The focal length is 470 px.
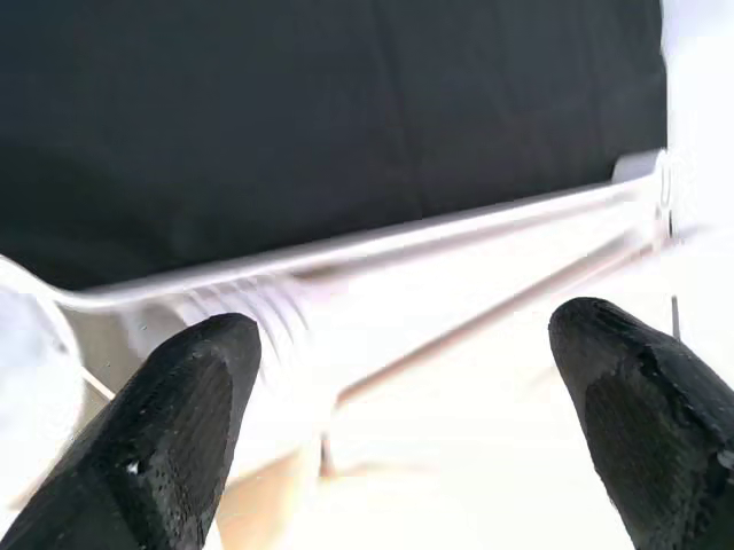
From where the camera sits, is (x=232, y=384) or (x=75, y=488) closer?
(x=75, y=488)

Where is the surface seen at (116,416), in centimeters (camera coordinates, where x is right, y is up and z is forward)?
(-3.4, -2.0, 6.3)

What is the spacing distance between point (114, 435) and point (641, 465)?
0.241 feet

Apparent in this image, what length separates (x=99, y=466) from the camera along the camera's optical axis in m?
0.057

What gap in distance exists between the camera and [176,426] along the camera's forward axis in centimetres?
6.4

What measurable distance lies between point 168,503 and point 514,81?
32.8 cm

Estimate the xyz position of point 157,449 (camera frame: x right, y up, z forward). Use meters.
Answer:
(-0.027, -0.023, 0.059)

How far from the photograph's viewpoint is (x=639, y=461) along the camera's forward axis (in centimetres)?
6.8

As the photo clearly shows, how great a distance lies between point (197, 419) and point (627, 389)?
65mm

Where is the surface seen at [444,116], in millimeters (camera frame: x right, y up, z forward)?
(44, 88, 266)

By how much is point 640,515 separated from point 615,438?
0.43 inches

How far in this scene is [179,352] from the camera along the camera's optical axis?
0.245ft

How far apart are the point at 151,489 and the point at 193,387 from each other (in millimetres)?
15

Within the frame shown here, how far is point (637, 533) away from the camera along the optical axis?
0.235 feet

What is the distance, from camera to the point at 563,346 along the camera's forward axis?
9.4 cm

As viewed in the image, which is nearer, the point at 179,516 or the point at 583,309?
the point at 179,516

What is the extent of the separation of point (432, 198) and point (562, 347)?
0.571 feet

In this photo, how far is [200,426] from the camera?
7.1 cm

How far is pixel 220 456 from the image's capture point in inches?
3.15

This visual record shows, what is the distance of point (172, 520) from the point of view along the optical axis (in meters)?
0.063
